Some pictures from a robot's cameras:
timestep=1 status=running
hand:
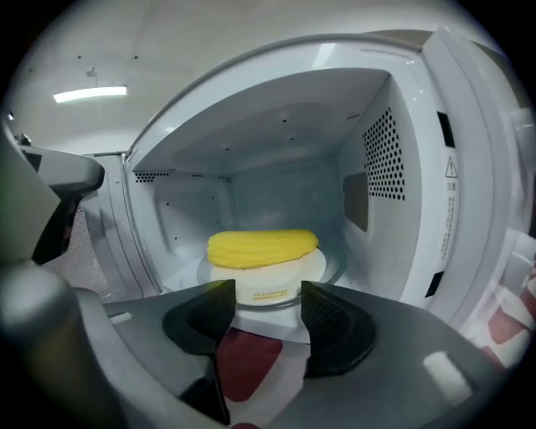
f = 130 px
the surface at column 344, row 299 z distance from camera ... 5.5 cm.
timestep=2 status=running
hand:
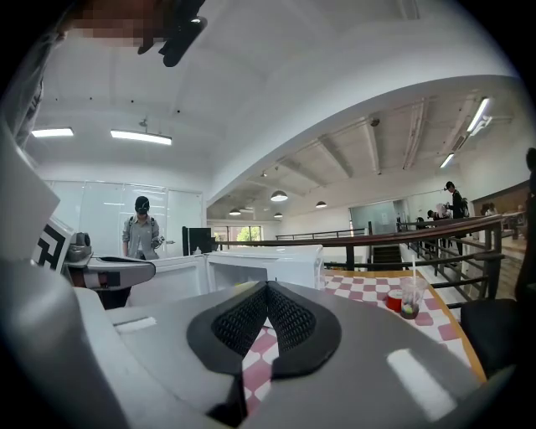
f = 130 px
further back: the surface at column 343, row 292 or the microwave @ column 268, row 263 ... The surface at column 343, row 292.
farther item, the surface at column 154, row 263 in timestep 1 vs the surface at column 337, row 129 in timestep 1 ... The surface at column 154, row 263 in timestep 1.
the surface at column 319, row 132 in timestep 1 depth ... 12.6 cm.
